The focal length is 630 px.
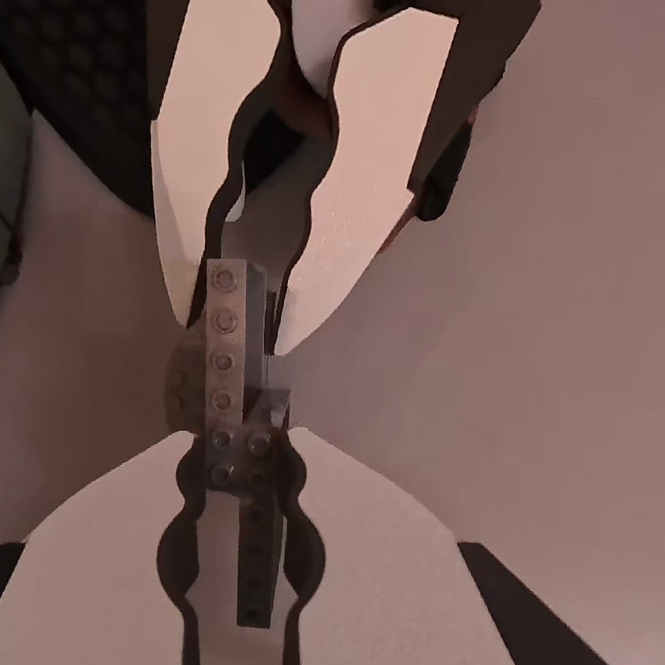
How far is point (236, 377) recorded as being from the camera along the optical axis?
131 millimetres

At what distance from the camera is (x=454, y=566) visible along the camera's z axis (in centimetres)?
8.8

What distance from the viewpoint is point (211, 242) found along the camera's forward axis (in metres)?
0.19

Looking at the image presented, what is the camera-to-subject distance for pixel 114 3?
1.037 ft

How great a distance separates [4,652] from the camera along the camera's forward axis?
0.06 metres

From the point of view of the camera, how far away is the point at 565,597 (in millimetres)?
249

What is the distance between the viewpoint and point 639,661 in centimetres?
24.1

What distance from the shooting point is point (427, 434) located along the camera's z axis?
0.890 feet
